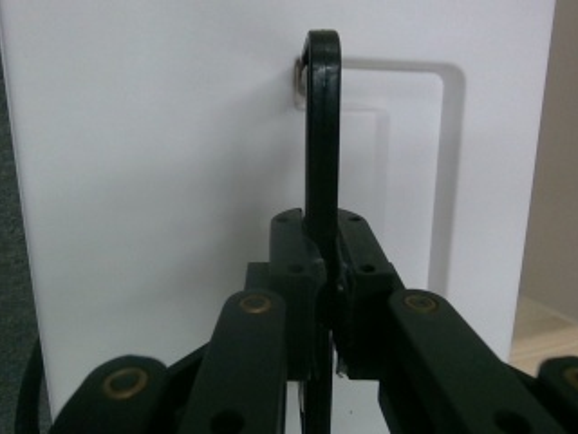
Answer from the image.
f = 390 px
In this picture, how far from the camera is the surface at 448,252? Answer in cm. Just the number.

18.6

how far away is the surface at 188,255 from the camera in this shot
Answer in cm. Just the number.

16.1

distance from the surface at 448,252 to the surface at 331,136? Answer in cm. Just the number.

12.4

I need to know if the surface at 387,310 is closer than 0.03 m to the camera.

no

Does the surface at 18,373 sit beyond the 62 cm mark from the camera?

yes

